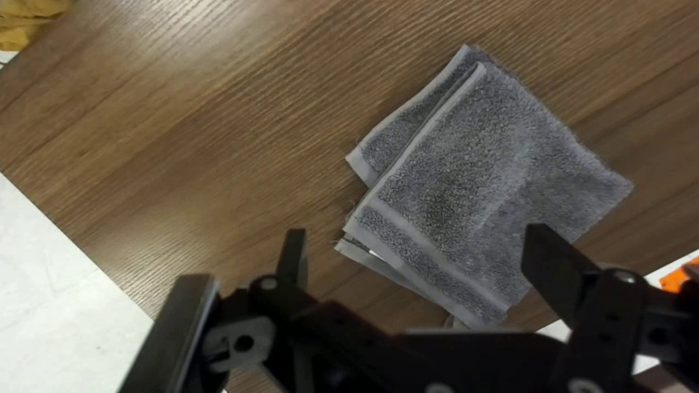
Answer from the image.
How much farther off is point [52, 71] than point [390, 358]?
22.3 centimeters.
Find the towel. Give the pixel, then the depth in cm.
[469, 175], 30.2 centimeters
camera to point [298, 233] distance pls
14.9 centimeters.
